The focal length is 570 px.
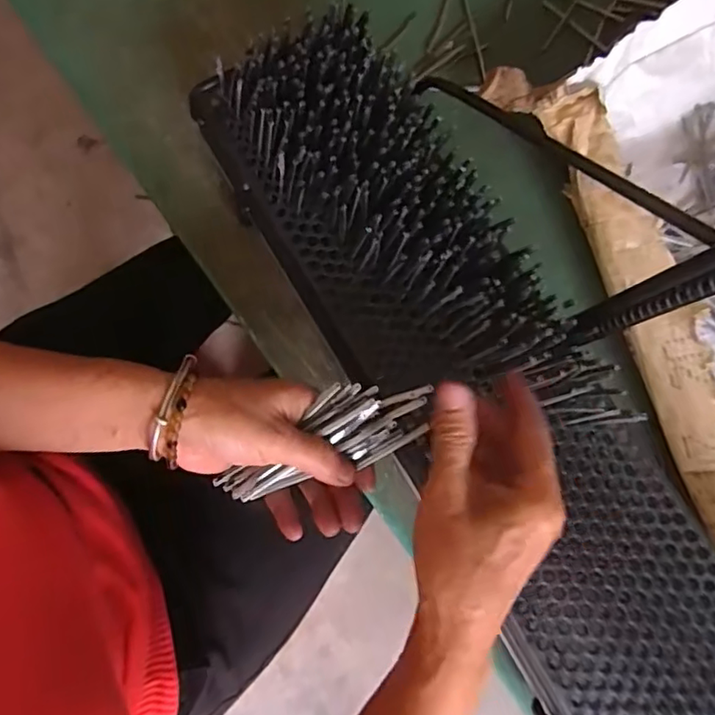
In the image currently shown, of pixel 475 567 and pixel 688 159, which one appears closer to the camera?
pixel 475 567

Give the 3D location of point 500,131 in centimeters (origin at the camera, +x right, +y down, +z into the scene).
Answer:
(12.6, -20.9, 51.5)

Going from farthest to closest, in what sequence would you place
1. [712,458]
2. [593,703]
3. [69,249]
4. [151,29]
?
[69,249] > [151,29] > [712,458] > [593,703]

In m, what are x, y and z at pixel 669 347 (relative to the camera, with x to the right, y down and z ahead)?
(0.236, -0.012, 0.465)

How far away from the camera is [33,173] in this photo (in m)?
1.127

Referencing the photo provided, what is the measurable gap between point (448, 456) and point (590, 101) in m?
0.360

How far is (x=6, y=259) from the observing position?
106.9 cm

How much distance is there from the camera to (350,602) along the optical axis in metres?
1.023

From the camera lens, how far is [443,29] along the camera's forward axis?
1.788ft

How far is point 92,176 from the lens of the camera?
1.104m

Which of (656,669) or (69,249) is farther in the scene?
(69,249)

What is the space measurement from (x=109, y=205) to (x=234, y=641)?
3.074 feet

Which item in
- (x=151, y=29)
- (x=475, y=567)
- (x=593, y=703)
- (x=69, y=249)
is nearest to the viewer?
(x=475, y=567)

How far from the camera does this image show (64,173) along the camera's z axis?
3.646ft

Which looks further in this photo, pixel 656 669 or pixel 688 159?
pixel 688 159

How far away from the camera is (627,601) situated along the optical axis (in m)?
0.396

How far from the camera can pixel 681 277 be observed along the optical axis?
1.005 feet

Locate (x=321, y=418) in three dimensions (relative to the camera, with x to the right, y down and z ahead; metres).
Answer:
(-0.025, 0.035, 0.353)

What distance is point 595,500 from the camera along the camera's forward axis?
40.5cm

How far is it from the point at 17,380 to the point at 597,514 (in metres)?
0.370

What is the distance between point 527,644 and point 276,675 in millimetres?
746

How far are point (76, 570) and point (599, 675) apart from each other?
321 millimetres

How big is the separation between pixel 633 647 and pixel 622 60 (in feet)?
1.481
